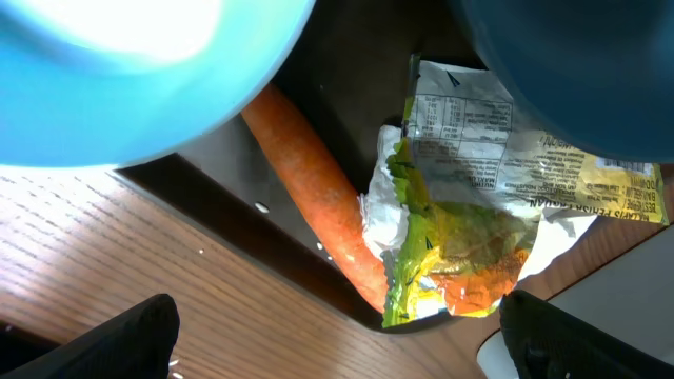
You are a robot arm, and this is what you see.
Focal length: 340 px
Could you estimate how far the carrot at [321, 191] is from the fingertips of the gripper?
1.7 inches.
